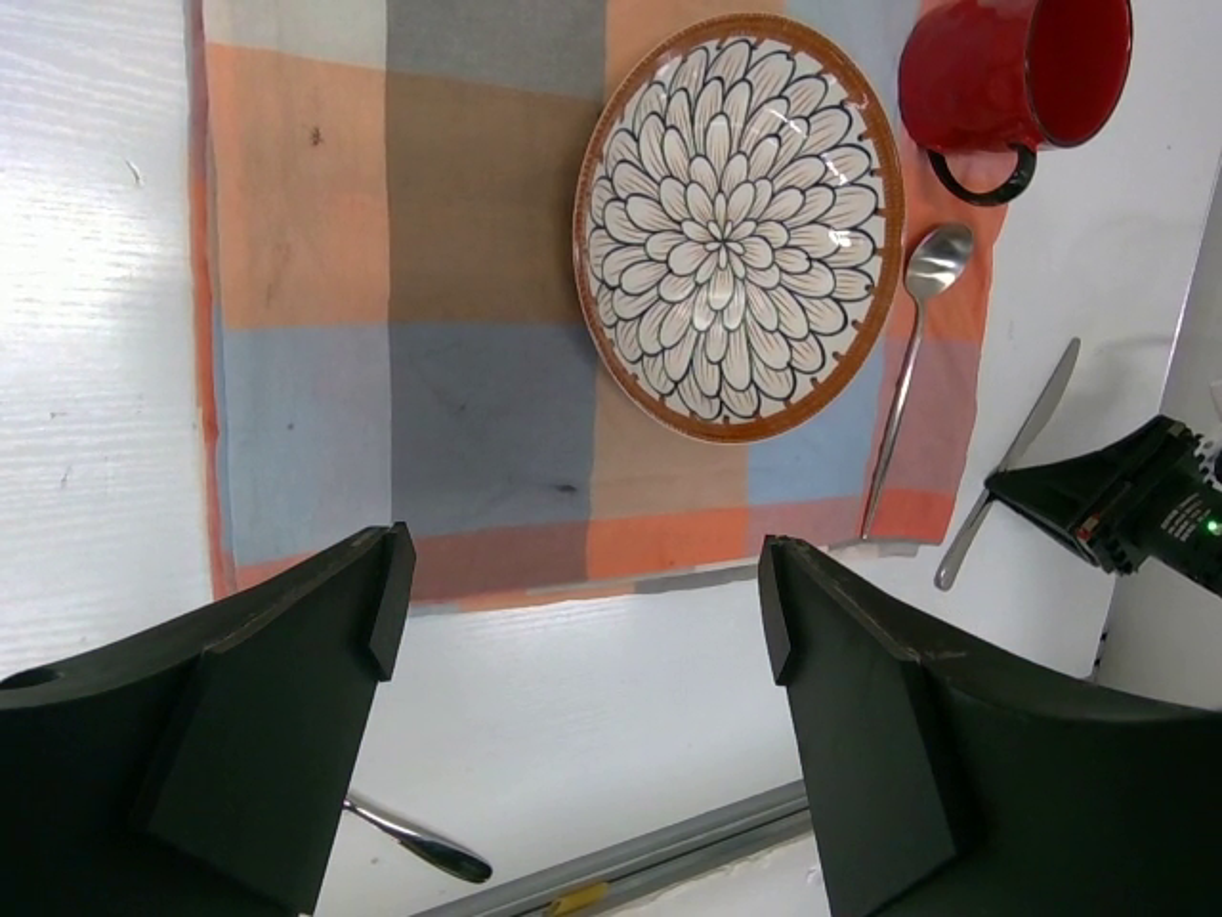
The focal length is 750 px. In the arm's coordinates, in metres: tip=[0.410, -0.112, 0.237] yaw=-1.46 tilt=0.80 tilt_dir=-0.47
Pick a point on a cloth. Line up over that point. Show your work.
Cloth: pixel (409, 373)
Going straight down, the gripper lands at: (363, 401)
Error right in the picture ≈ 0.021 m
Error up in the picture ≈ 0.012 m
Picture right, in the arm's axes = (cos(yaw), sin(yaw)) = (cos(-1.46), sin(-1.46)) = (0.111, -0.994)
Picture up, in the arm's axes = (-sin(yaw), cos(yaw)) = (0.994, 0.111)
Move = error right × picture right + error up × picture up = 0.021 × (0.111, -0.994) + 0.012 × (0.994, 0.111) = (0.014, -0.020) m
Goal = tip + move = (0.410, -0.112) + (0.014, -0.020) = (0.424, -0.132) m
Distance to move = √(0.014² + (-0.020)²) = 0.024 m
Lined up before the move (within 0.02 m)? 0.024 ≥ 0.02, so no
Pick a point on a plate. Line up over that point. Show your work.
Plate: pixel (739, 214)
Going straight down, the gripper lands at: (363, 401)
Error right in the picture ≈ 0.200 m
Error up in the picture ≈ 0.087 m
Picture right, in the arm's axes = (cos(yaw), sin(yaw)) = (cos(-1.46), sin(-1.46)) = (0.111, -0.994)
Picture up, in the arm's axes = (-sin(yaw), cos(yaw)) = (0.994, 0.111)
Move = error right × picture right + error up × picture up = 0.200 × (0.111, -0.994) + 0.087 × (0.994, 0.111) = (0.109, -0.189) m
Goal = tip + move = (0.410, -0.112) + (0.109, -0.189) = (0.519, -0.301) m
Distance to move = √(0.109² + (-0.189)²) = 0.218 m
Lined up before the move (within 0.02 m)? 0.218 ≥ 0.02, so no
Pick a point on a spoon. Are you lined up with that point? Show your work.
Spoon: pixel (940, 258)
Going straight down, the gripper lands at: (363, 401)
Error right in the picture ≈ 0.351 m
Error up in the picture ≈ 0.068 m
Picture right, in the arm's axes = (cos(yaw), sin(yaw)) = (cos(-1.46), sin(-1.46)) = (0.111, -0.994)
Picture up, in the arm's axes = (-sin(yaw), cos(yaw)) = (0.994, 0.111)
Move = error right × picture right + error up × picture up = 0.351 × (0.111, -0.994) + 0.068 × (0.994, 0.111) = (0.107, -0.341) m
Goal = tip + move = (0.410, -0.112) + (0.107, -0.341) = (0.517, -0.453) m
Distance to move = √(0.107² + (-0.341)²) = 0.357 m
Lined up (within 0.02 m)? 0.357 ≥ 0.02, so no
